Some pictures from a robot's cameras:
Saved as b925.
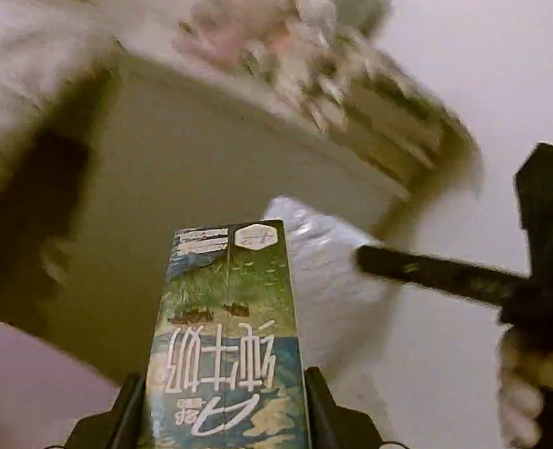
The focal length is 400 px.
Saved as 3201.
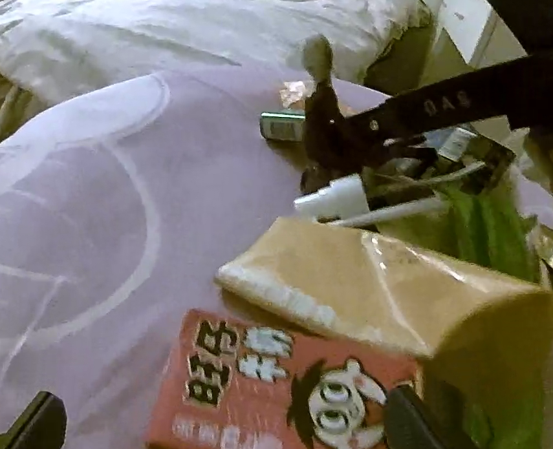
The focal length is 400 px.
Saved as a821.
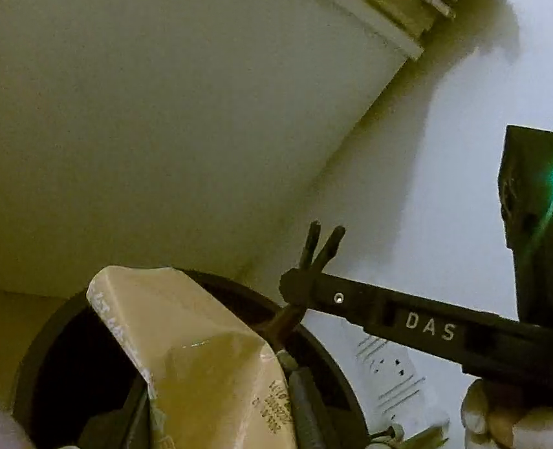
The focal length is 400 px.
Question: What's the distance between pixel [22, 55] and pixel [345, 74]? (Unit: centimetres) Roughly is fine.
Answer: 45

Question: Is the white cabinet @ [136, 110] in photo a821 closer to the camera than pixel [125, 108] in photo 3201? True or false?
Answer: false

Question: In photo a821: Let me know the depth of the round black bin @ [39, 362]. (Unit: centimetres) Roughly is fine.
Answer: 20

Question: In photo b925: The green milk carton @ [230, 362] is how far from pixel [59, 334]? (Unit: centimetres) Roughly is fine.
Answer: 86

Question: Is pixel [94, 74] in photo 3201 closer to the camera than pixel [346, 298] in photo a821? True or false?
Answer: false

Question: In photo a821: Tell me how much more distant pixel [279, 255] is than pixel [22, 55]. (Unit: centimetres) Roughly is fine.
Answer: 42

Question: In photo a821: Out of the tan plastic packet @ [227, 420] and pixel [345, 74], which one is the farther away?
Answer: pixel [345, 74]

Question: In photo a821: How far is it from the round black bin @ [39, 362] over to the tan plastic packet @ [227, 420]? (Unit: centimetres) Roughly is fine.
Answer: 16

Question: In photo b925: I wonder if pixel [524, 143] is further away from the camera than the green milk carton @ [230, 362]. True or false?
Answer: true

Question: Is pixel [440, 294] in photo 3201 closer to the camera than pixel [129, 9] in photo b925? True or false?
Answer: true

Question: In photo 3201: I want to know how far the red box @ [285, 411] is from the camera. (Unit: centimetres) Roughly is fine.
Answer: 10

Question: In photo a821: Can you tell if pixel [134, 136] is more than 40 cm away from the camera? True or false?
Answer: true

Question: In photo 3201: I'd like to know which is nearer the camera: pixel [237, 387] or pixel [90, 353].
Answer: pixel [237, 387]

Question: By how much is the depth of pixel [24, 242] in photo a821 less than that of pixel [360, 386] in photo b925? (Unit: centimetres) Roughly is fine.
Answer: 21

